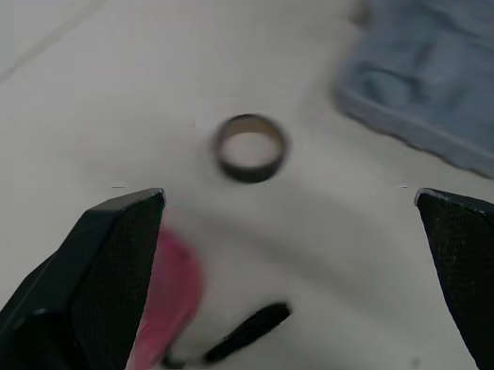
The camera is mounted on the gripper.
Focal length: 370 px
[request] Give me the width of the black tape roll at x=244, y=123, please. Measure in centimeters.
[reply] 4.2 centimeters
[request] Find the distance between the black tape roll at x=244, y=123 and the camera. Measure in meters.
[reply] 0.223 meters
